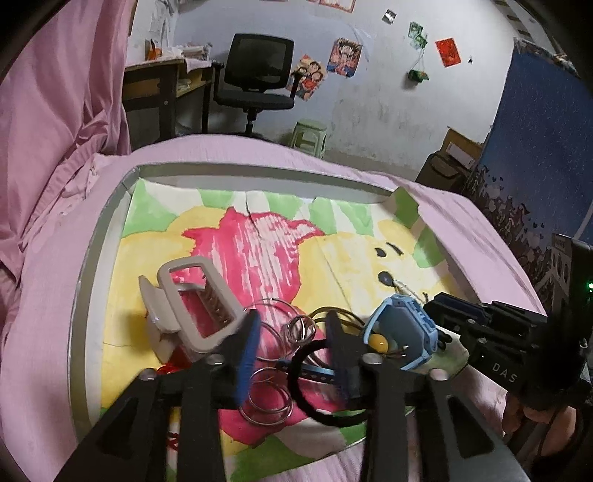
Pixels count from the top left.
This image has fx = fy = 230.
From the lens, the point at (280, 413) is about 10.6 centimeters away.
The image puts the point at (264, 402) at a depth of 11.0 centimeters.
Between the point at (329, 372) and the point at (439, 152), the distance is 171.3 centimeters.
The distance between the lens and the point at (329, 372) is 11.1 centimeters.
